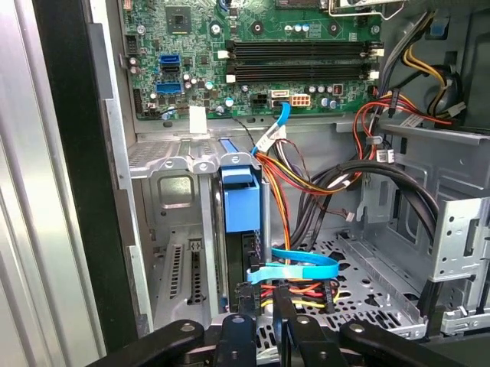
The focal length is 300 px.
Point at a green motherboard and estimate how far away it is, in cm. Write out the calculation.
Position in the image: (237, 57)
Opposite edges: (127, 59), (377, 59)
Span in the image = 377 − 127 = 250 px
True span ≈ 24.6 cm
Distance from the camera = focal length × true span / span in the image = 300 × 24.6 / 250 = 29.5 cm
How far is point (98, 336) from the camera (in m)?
0.172
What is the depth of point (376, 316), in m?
0.245
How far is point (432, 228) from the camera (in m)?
0.238
